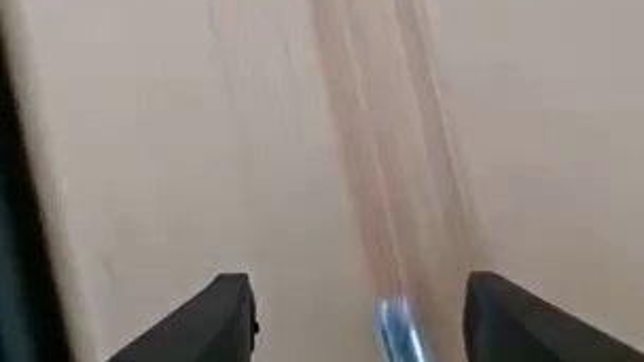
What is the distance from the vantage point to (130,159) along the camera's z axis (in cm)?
15.6

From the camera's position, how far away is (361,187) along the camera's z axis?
15.3cm

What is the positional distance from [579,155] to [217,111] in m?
0.080

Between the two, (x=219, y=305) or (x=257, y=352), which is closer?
(x=219, y=305)

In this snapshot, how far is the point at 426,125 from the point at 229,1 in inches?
2.06

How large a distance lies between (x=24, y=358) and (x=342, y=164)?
8.4 cm

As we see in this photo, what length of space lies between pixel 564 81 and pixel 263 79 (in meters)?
0.066

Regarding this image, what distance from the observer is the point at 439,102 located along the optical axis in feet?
0.499

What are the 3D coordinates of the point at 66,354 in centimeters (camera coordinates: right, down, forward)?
(-5.9, 4.0, 15.6)

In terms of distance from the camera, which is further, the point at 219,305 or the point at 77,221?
the point at 77,221

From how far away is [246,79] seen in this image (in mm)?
155

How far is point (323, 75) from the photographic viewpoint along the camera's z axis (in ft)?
0.504

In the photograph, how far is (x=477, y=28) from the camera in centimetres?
15.2

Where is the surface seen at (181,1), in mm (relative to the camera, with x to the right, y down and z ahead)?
(-32, -41, 156)

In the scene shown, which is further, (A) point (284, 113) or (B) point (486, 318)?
(A) point (284, 113)

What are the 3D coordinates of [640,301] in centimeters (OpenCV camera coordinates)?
(6.8, 2.6, 14.9)

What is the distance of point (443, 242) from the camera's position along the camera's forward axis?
0.151 meters

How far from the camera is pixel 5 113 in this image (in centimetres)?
15.7

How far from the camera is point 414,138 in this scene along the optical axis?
152 millimetres

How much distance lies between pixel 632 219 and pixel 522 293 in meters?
0.069
